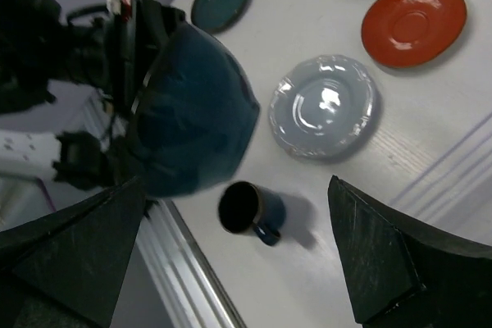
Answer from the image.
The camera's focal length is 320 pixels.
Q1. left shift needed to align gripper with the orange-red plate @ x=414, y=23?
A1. no

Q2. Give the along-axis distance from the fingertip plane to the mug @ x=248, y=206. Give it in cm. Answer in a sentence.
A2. Projected onto the approach axis, the distance from the fingertips to the mug @ x=248, y=206 comes to 13.0 centimeters.

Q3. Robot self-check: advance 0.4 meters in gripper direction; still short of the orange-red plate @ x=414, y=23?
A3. no

